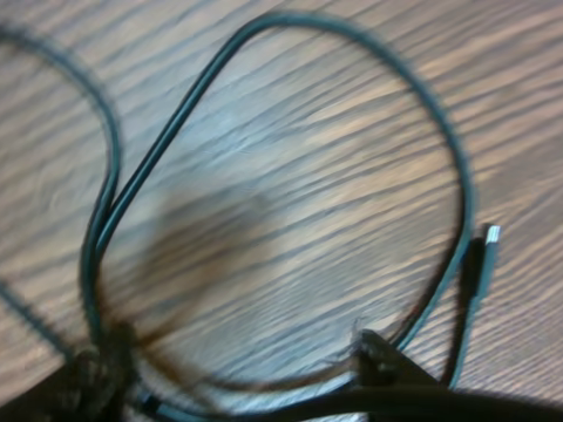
The spot at pixel (143, 344) has a depth from the camera of 5.6 inches.
The distance from the camera to the spot at pixel (121, 135) is 5.5 inches.
The spot at pixel (4, 306) sits 5.2 inches from the camera.
In terms of distance to the camera, between the spot at pixel (21, 122) and the spot at pixel (520, 227) the larger belongs to the spot at pixel (520, 227).
From the viewpoint of this photo, the spot at pixel (419, 286) is 6.4 inches away.
As the crow flies, the spot at pixel (176, 371) to the spot at pixel (520, 227) is 6.1 inches.
